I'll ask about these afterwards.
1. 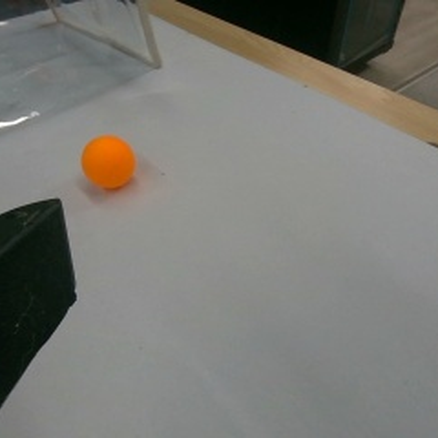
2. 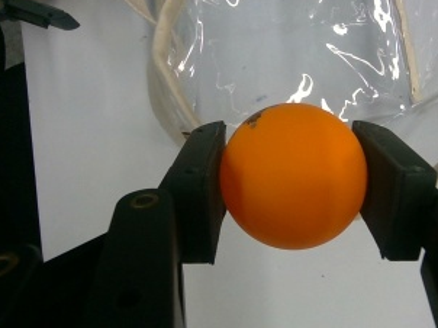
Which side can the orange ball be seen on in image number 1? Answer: left
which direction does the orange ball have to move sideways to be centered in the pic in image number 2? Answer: left
